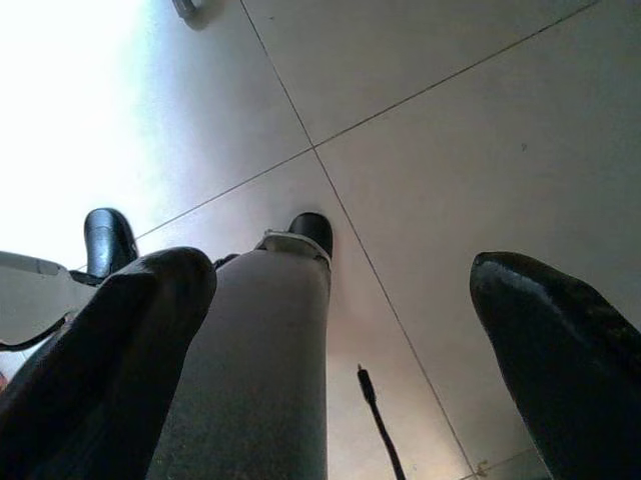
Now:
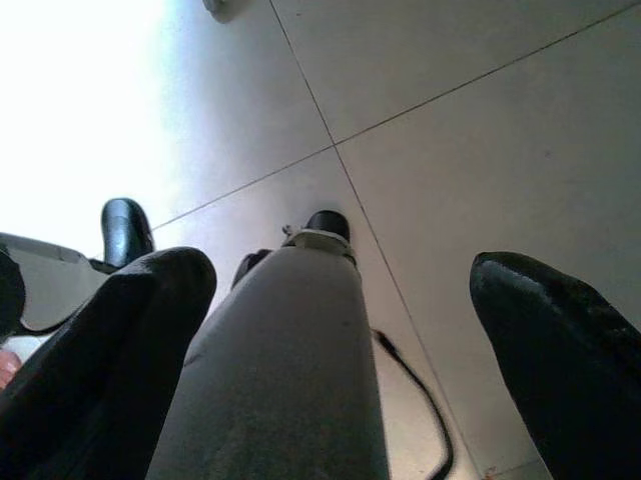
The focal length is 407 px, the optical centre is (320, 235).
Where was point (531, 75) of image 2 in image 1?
[504, 71]
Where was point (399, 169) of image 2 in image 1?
[378, 169]
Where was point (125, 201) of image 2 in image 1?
[108, 211]
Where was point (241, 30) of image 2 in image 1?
[216, 36]
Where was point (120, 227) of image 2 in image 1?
[103, 237]
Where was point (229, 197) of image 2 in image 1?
[211, 203]
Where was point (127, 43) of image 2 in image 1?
[102, 53]
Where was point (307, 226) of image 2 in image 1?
[289, 229]
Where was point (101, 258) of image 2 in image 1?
[84, 269]
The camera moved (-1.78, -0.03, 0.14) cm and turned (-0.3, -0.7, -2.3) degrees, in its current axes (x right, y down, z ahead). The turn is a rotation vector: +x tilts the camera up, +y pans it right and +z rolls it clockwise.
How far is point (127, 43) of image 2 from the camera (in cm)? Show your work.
Same point in image 1: (102, 53)
Lens distortion: small
Without the rotation = (102, 53) rotated by (0.3, 0.7, 2.3) degrees = (115, 43)
Shift in x = 115 - 127 = -12 px
Pixels from centre = 115 - 320 = -205 px
Depth = (focal length * move right - pixels from centre * move ahead) / shift = (407 * (-1.78) - (-205) * 0.14) / (-12) = (-724.46 - (-28.7)) / (-12) = -695.76 / (-12) = 58.0 cm
